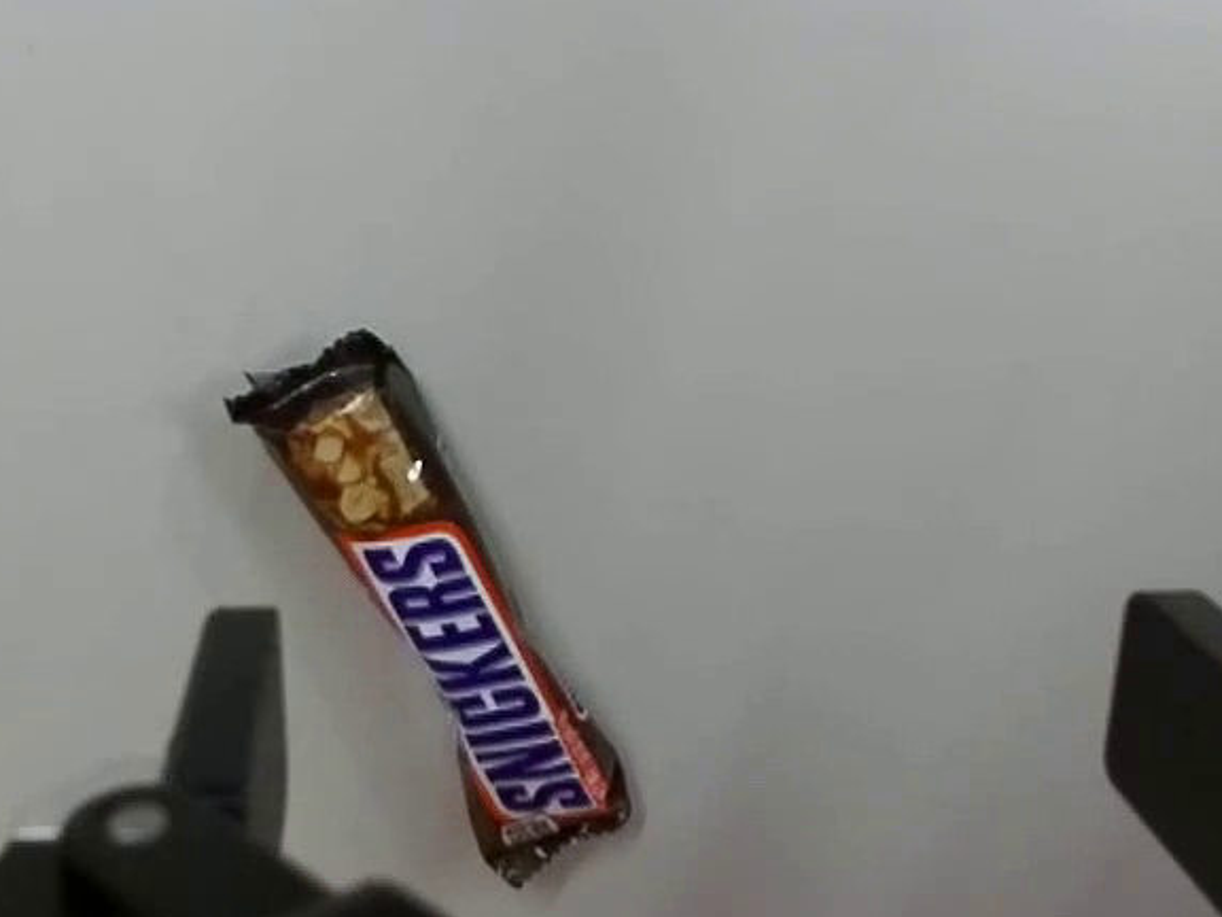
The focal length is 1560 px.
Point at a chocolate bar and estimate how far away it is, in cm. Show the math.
Position in the image: (452, 631)
Opposite edges: (301, 361), (576, 842)
Apparent span = sqrt((576 - 301)**2 + (842 - 361)**2) = 554 px
Physical span ~ 12.3 cm
Depth = focal length * physical span / apparent span = 1560 * 12.3 / 554 = 34.6 cm
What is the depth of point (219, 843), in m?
0.114
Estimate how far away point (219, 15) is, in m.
0.301
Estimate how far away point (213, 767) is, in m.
0.127
